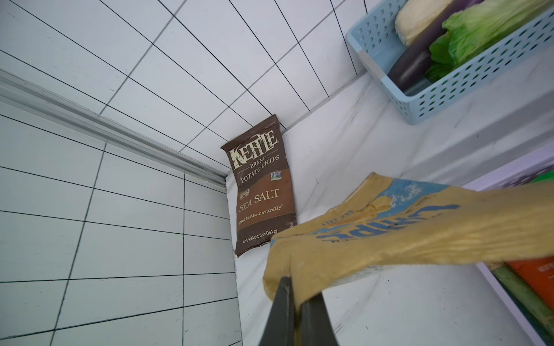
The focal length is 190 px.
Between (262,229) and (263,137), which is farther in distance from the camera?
(263,137)

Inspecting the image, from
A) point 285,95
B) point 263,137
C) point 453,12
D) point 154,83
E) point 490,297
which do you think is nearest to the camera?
point 490,297

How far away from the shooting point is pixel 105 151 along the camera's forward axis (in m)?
0.39

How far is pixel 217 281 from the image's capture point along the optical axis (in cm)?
44.1

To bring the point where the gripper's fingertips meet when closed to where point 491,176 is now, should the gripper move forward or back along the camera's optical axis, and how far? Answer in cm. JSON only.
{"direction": "forward", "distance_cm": 10.8}

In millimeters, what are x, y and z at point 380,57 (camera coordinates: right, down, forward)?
(195, -227, 404)

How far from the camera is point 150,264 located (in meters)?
0.37

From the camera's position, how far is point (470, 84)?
0.938ft

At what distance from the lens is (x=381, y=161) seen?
0.34 metres

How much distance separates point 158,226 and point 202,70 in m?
0.31

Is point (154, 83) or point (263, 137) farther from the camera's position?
point (263, 137)

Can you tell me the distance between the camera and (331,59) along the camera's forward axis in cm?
41.2

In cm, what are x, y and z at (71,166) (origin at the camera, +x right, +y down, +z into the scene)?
(-37.9, -1.2, 34.2)

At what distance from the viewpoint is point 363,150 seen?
37.0cm

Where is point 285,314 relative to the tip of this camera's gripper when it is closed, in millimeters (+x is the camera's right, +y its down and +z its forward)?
(-1, -5, -28)

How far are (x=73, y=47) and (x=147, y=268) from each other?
13.90 inches

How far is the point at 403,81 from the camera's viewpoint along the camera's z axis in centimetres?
33.1

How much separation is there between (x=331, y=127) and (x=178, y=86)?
1.038 ft

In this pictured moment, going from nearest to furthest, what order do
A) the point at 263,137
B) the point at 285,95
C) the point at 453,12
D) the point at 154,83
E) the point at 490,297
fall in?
the point at 490,297 < the point at 453,12 < the point at 154,83 < the point at 285,95 < the point at 263,137

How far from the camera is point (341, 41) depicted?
1.274 feet

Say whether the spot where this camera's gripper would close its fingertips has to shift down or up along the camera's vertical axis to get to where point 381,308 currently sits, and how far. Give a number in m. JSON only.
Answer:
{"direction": "down", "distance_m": 0.132}

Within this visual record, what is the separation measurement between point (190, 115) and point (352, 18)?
0.37 meters

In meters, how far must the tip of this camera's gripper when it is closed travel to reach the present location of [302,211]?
0.31

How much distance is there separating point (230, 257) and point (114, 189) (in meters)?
0.28

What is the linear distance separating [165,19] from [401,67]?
382 millimetres

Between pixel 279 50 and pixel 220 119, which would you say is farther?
pixel 220 119

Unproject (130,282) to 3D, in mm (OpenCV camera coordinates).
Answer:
(-267, 175, 332)
